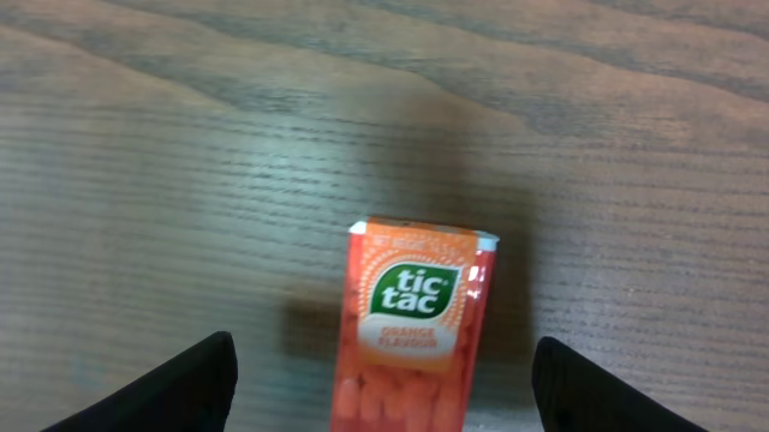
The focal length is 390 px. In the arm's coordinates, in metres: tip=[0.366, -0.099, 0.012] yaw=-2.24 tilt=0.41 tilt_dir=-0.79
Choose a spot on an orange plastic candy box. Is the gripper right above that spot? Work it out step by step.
Orange plastic candy box: at (421, 264)
Where the gripper would land: (377, 352)
Gap right in the picture ≈ 0.011 m
Gap up in the picture ≈ 0.024 m
Picture right, in the arm's axes = (cos(yaw), sin(yaw)) = (cos(-2.24), sin(-2.24)) = (-0.620, -0.784)
Picture up, in the arm's axes = (-sin(yaw), cos(yaw)) = (0.784, -0.620)
Move = gap right * picture right + gap up * picture up = 0.011 * (-0.620, -0.784) + 0.024 * (0.784, -0.620) = (0.012, -0.024) m
New position = tip + move = (0.366, -0.099) + (0.012, -0.024) = (0.378, -0.123) m
Length of the move = sqrt(0.012^2 + (-0.024)^2) = 0.027 m
Lined up (within 0.02 m)? 0.027 >= 0.02, so no
